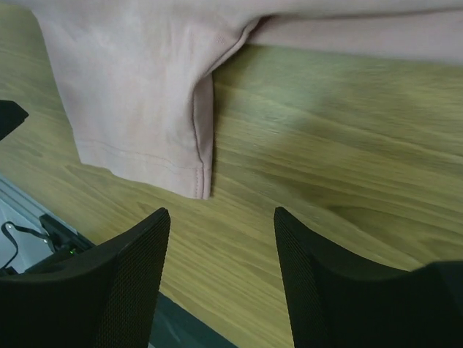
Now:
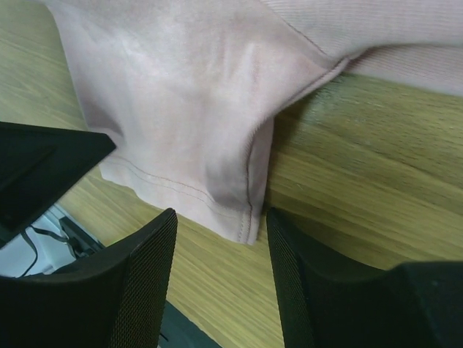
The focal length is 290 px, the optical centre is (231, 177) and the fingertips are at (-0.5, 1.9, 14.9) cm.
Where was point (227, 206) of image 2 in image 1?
[184, 166]
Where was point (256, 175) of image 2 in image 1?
[202, 131]
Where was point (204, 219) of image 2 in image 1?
[168, 184]
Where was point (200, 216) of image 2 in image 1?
[165, 182]
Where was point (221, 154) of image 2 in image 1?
[175, 118]
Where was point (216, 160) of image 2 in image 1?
[172, 125]
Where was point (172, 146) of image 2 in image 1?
[139, 123]
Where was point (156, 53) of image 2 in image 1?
[123, 42]
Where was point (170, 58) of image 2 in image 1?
[133, 46]
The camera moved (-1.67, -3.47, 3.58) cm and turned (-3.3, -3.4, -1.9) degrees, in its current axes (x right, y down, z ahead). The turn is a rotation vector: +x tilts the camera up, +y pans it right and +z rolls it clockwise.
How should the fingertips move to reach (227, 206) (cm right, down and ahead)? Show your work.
Match in image 1: (184, 166)
Lens distortion: small
With the camera's turn undone = (184, 166) rotated by (3.3, 3.4, 1.9) degrees = (202, 148)
Disparity in y = 148 - 206 = -58 px
Pixels from centre = 148 - 177 = -29 px
Depth = (focal length × move down - pixels from centre × move ahead) / disparity = (290 × (-3.47) - (-29) × 3.58) / (-58) = (-1006.3 - (-103.82)) / (-58) = -902.48 / (-58) = 15.6 cm
Right of the camera = (x - centre x) × depth / focal length = (227 - 231) × 15.6 / 290 = -0.2 cm
Down from the camera = (y - centre y) × depth / focal length = (206 - 177) × 15.6 / 290 = 1.6 cm
Offset = (right, down, depth) - fingertips = (-0.2, 1.6, 15.6) - (-0.5, 1.9, 14.9) = (0.3, -0.3, 0.7) cm
Between the fingers? maybe
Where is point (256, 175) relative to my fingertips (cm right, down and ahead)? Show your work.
Match in image 1: (202, 131)
Lens distortion: small
With the camera's turn undone = (202, 131) rotated by (3.3, 3.4, 1.9) degrees = (221, 113)
Disparity in y = 113 - 175 = -62 px
Pixels from centre = 113 - 177 = -64 px
Depth = (focal length × move down - pixels from centre × move ahead) / disparity = (290 × (-3.47) - (-64) × 3.58) / (-62) = (-1006.3 - (-229.12)) / (-62) = -777.18 / (-62) = 12.5 cm
Right of the camera = (x - centre x) × depth / focal length = (256 - 231) × 12.5 / 290 = 1.1 cm
Down from the camera = (y - centre y) × depth / focal length = (175 - 177) × 12.5 / 290 = -0.1 cm
Offset = (right, down, depth) - fingertips = (1.1, -0.1, 12.5) - (-0.5, 1.9, 14.9) = (1.6, -2.0, -2.4) cm
Between the fingers? no
